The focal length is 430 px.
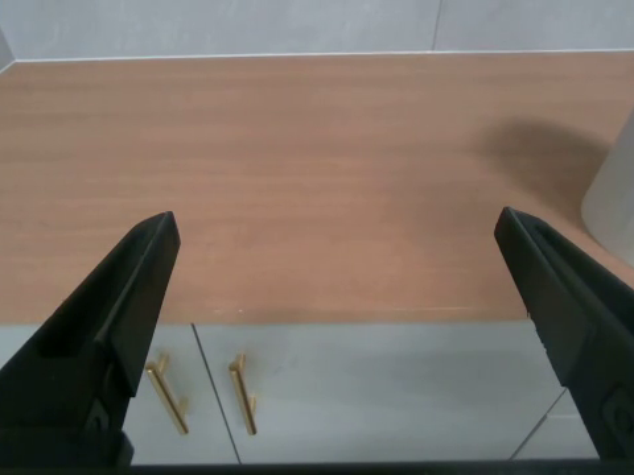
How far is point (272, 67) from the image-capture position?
0.76 m

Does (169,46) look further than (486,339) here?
Yes

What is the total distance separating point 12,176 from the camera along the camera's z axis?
0.52m

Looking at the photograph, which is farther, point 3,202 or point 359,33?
point 359,33

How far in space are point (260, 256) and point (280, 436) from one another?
299 millimetres

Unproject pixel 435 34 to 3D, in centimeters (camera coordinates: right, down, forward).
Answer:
(21.8, -37.4, 78.8)

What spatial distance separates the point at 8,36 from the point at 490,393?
0.98 m

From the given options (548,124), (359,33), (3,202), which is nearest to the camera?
(3,202)

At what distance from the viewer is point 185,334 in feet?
1.22

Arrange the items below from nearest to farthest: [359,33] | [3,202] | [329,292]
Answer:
[329,292] → [3,202] → [359,33]

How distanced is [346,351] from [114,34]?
2.369ft

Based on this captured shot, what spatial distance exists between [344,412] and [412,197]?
27.2cm

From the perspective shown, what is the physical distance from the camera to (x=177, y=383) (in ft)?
1.46

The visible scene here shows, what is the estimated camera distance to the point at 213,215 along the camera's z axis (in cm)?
45.7

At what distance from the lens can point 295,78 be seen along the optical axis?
723 millimetres

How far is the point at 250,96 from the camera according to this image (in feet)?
2.20

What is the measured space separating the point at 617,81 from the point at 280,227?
0.66 meters

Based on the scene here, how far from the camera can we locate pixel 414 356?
0.42 meters

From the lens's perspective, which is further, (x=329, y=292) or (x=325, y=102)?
(x=325, y=102)

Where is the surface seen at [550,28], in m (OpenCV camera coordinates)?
(0.429, -0.385, 0.786)

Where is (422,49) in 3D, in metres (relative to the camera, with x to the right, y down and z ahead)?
(0.198, -0.355, 0.807)

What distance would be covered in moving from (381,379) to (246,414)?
0.15 meters

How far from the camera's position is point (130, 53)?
0.79 m
